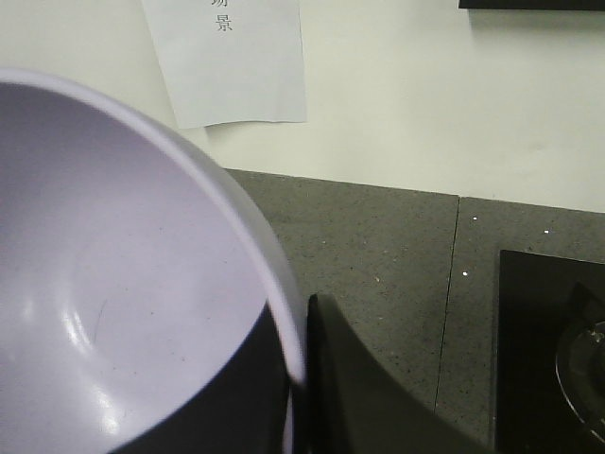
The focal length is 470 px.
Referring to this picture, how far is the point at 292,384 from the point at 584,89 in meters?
0.602

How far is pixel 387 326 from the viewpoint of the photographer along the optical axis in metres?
0.567

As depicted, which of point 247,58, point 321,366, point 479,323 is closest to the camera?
point 321,366

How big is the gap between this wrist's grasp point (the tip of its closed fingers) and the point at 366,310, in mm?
484

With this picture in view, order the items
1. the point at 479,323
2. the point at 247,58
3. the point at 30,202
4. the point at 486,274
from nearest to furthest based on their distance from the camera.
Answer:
the point at 30,202, the point at 479,323, the point at 486,274, the point at 247,58

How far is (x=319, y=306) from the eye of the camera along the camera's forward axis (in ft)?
0.353

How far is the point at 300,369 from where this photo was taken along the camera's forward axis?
0.089 metres

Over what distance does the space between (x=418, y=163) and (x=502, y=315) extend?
25.2cm

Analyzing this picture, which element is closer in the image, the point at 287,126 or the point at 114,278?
the point at 114,278

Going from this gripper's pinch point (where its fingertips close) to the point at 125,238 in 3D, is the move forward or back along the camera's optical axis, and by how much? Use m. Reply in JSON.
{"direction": "forward", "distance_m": 0.031}

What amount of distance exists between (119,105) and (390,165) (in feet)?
2.144

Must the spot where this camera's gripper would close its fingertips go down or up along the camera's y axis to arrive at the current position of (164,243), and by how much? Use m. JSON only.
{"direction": "up", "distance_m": 0.019}

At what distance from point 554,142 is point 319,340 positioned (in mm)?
625

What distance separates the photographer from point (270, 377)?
0.260 ft

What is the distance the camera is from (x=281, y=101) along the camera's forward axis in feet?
2.303

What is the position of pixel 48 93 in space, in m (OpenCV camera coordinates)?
(-0.059, -0.027, 0.112)

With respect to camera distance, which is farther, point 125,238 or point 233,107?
point 233,107

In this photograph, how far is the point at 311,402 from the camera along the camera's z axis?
9.2 cm

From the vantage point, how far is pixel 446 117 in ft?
2.101

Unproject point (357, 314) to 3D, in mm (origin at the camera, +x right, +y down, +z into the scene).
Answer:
(73, 130, 584)

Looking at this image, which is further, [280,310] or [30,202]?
[30,202]

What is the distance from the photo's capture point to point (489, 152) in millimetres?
655

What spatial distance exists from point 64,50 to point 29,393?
765 mm

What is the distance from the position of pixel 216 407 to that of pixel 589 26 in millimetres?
596

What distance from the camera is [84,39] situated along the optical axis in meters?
0.754

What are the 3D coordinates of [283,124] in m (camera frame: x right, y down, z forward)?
(-0.025, -0.134, 0.738)

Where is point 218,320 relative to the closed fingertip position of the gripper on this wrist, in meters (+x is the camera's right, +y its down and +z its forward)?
(-0.025, 0.004, 0.026)
